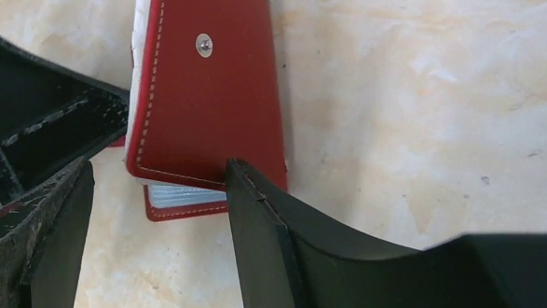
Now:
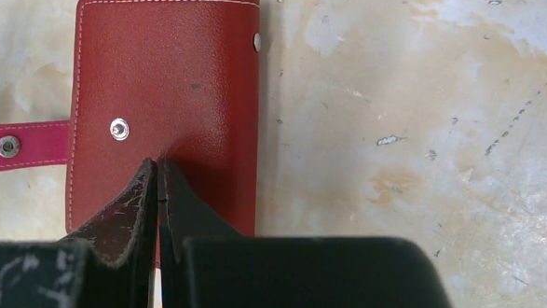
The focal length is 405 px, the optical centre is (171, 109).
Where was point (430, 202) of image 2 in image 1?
[307, 23]
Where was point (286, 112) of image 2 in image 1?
hidden
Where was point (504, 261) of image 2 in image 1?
[354, 40]
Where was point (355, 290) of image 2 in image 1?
on the gripper
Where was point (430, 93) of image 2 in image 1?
out of view
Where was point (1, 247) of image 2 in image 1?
on the gripper
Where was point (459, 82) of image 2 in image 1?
out of view
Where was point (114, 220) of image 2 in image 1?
on the gripper
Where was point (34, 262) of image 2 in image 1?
on the gripper
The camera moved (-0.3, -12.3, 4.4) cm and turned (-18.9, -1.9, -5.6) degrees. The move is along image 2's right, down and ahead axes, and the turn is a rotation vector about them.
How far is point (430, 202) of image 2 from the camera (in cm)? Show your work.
Match in image 1: (307, 23)
Lens distortion: small
Without the rotation = (307, 23) rotated by (18.9, 1.9, 5.6) degrees = (358, -118)
Shift in y = -118 − 202 = -320 px
Pixels from centre = -118 − 109 = -227 px
Depth = (focal length × move down − pixels from centre × move ahead) ÷ shift = (405 × (-12.3) − (-227) × 4.4) ÷ (-320) = (-4981.5 − (-998.8)) ÷ (-320) = -3982.7 ÷ (-320) = 12.4 cm
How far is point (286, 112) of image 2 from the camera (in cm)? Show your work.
Match in image 1: hidden, so can't triangulate
Depth ≈ 14.5 cm
